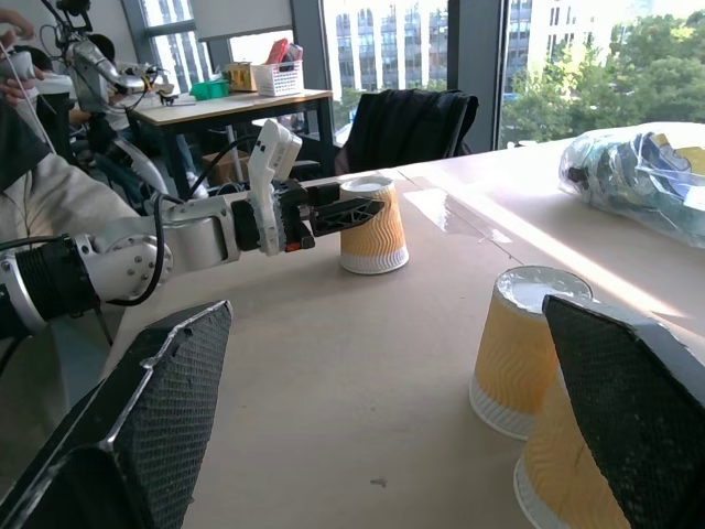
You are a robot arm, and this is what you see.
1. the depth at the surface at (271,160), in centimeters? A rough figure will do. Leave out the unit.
36
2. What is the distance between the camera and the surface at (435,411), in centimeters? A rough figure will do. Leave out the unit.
28
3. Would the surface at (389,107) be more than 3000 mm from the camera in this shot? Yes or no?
No.
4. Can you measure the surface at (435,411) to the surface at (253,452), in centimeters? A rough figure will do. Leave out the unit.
12
